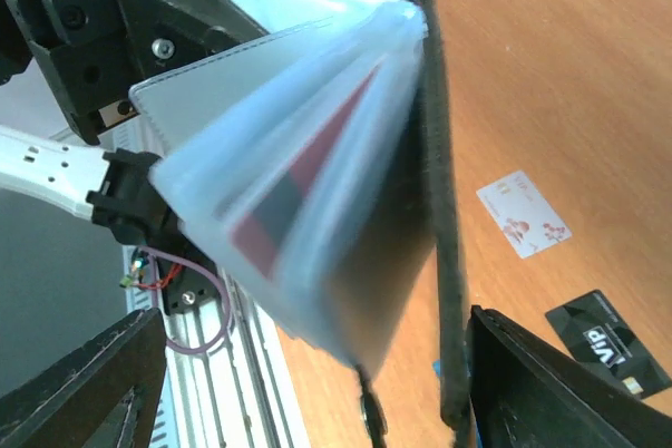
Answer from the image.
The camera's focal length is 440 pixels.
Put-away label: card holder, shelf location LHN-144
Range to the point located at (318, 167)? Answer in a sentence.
The point located at (318, 167) sits about 0.084 metres away.
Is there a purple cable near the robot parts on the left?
Yes, a looped one.
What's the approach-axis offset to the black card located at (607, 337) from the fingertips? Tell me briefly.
Roughly 0.204 metres.
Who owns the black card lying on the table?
Can't tell from the photo.
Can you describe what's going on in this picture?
A black gripper holds what looks like a card holder with clear plastic sleeves above a wooden surface where two cards lie, with robot parts and a metal frame on the left.
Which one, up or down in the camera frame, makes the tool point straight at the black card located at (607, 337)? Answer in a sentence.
The gripper should go down.
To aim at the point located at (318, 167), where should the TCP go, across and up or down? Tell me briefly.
About 0.000 metres right and 0.037 metres up.
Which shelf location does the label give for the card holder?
LHN-144
